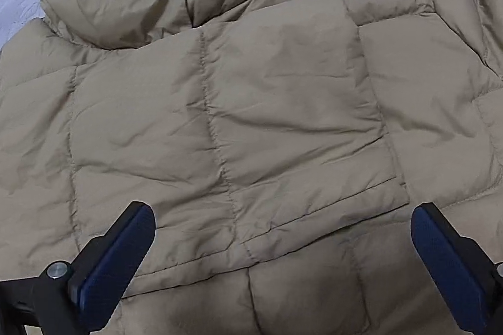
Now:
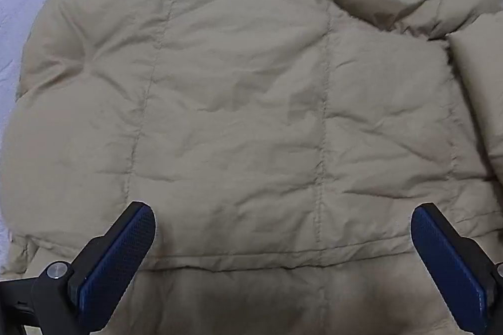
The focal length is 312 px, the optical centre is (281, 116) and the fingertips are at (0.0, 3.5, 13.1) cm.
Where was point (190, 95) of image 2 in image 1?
[2, 185]
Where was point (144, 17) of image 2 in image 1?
out of view
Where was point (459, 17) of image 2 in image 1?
out of view
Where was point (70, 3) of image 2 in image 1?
out of view
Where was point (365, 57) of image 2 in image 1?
[97, 97]
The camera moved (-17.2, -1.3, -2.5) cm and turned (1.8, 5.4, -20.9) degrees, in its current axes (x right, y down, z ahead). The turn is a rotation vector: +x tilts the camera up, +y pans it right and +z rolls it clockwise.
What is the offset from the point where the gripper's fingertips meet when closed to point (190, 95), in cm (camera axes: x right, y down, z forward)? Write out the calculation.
Same point in image 1: (2, 185)
Lens distortion: too large to triangulate
Depth ≈ 15.4 cm
Right of the camera = (x - centre x) * depth / focal length = (190 - 281) * 15.4 / 312 = -4.5 cm
Down from the camera = (y - centre y) * depth / focal length = (95 - 116) * 15.4 / 312 = -1.0 cm
From the fingertips = (right, down, depth) - fingertips = (-4.5, -1.0, 15.4) - (0.0, 3.5, 13.1) = (-4.5, -4.5, 2.3) cm
Between the fingers? no
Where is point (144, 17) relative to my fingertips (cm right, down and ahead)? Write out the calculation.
Same point in image 1: out of view, so can't triangulate
Depth ≈ 15.8 cm
Right of the camera ≈ -7.8 cm
Down from the camera ≈ -5.6 cm
From the fingertips = (right, down, depth) - fingertips = (-7.8, -5.6, 15.8) - (0.0, 3.5, 13.1) = (-7.8, -9.1, 2.7) cm
Between the fingers? no
